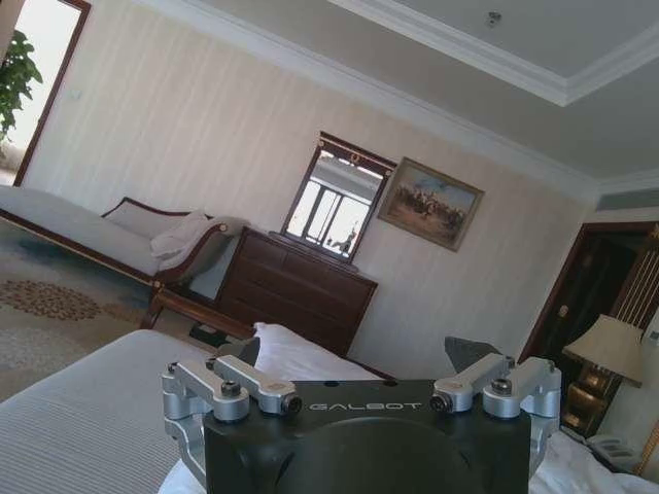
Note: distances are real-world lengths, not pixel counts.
the spot at pixel (600, 375) distance from the spot at pixel (204, 207): 328 cm.
distance from the spot at pixel (340, 332) to the spot at pixel (631, 383): 196 cm.
less depth (the spot at pixel (600, 375) vs the spot at pixel (558, 336)): The spot at pixel (600, 375).
the spot at pixel (631, 383) distance to camera: 249 cm.
